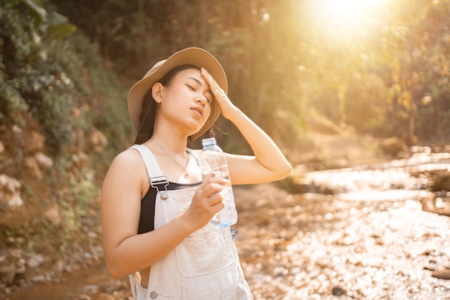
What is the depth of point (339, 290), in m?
3.465
